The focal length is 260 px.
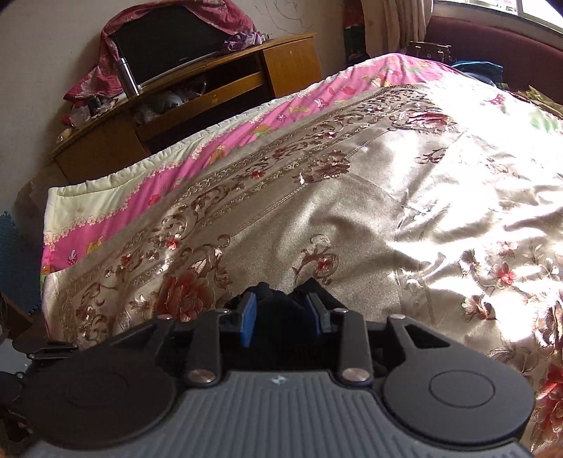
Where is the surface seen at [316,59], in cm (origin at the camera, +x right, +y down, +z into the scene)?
(20.4, -92.2, 113.8)

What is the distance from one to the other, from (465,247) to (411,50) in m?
1.635

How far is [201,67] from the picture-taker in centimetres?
90.4

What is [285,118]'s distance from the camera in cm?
61.6

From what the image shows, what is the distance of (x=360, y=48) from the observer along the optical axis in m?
1.667

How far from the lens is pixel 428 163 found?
36.5cm

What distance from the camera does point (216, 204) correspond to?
0.410 meters

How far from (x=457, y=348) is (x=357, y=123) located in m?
0.539

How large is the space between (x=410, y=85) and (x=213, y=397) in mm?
874

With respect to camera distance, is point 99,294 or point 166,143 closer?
point 99,294

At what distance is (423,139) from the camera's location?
417 mm

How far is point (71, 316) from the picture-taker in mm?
320

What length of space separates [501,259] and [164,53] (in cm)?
150.4

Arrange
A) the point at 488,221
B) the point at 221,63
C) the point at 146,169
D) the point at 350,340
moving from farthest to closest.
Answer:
the point at 221,63
the point at 146,169
the point at 488,221
the point at 350,340

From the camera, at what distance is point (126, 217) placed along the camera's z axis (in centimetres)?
46.9

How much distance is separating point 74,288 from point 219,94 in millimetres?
943

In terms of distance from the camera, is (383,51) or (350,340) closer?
(350,340)

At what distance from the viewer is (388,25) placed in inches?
52.09

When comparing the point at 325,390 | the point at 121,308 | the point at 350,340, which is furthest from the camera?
the point at 121,308

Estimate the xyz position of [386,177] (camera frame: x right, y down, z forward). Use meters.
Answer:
(0.163, -0.088, 0.362)

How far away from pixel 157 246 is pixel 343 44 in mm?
2267

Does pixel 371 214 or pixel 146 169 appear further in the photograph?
pixel 146 169

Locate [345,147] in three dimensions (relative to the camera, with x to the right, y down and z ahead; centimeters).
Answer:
(12.3, -15.9, 44.4)
